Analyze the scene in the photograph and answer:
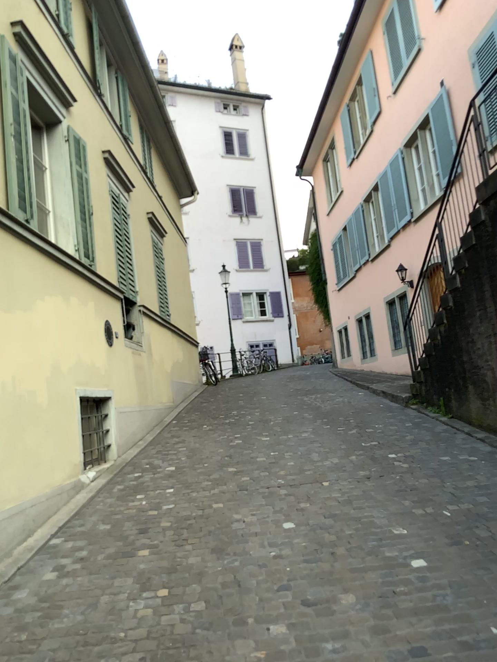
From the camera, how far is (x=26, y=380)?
447 cm

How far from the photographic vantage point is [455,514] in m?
3.96

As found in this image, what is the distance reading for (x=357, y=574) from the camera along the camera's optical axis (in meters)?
3.17

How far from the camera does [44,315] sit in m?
4.98

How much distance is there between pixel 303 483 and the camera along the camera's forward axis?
493cm

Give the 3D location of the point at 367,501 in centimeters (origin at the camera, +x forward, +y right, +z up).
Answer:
(434, 94, -137)

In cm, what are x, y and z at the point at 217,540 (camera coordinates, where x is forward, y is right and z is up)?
(381, -22, -148)

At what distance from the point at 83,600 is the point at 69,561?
595mm

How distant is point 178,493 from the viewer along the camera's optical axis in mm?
4938

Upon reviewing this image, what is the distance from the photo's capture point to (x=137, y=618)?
2.86m

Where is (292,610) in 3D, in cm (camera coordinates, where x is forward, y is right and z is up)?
(283, 22, -146)

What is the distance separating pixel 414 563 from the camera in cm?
324

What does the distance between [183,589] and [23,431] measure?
1967 millimetres

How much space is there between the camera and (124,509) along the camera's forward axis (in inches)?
181
